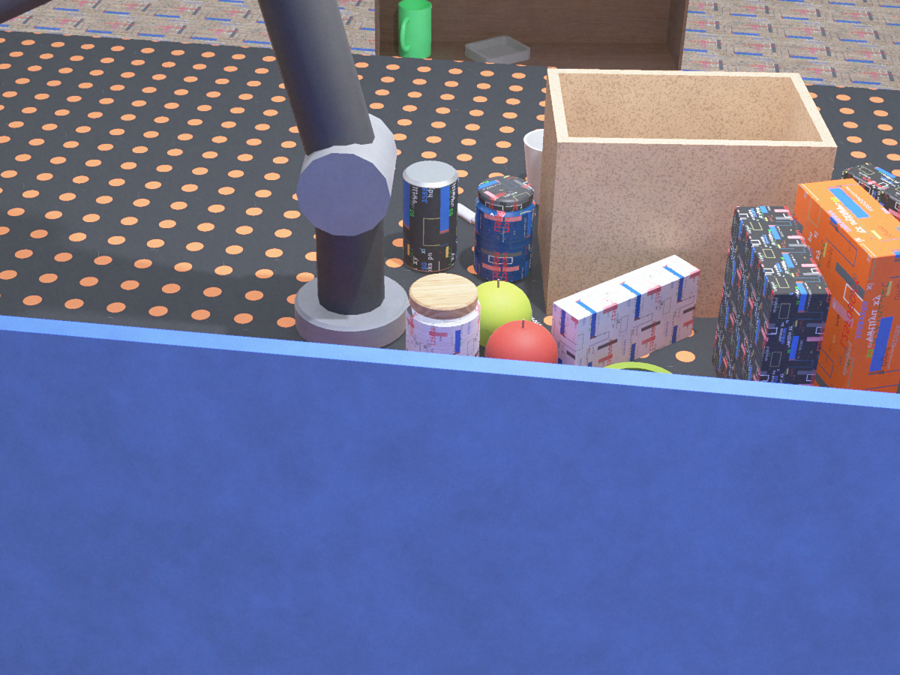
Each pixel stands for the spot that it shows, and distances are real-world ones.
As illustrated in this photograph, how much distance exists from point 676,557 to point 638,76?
27.45 inches

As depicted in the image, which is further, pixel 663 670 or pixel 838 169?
pixel 838 169

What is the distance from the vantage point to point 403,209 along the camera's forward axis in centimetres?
165.6

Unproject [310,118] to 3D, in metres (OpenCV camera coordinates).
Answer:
(-0.141, -0.222, 1.411)

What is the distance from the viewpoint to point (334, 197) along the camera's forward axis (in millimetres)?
1439

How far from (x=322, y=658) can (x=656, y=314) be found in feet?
1.737

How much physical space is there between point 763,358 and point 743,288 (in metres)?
0.098

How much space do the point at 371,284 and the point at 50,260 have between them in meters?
0.434

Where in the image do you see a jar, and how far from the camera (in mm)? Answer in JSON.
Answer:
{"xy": [504, 229], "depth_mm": 1617}

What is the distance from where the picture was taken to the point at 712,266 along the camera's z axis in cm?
157.3

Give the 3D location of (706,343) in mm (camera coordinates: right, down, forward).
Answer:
(289, 7, 1566)

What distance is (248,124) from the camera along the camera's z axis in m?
2.025

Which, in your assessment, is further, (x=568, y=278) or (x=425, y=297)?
(x=568, y=278)

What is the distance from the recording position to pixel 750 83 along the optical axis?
165.1cm

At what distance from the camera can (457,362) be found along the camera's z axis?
3.562 feet

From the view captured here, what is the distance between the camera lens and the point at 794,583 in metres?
1.153

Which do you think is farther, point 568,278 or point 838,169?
point 838,169

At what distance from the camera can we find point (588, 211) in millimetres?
1535
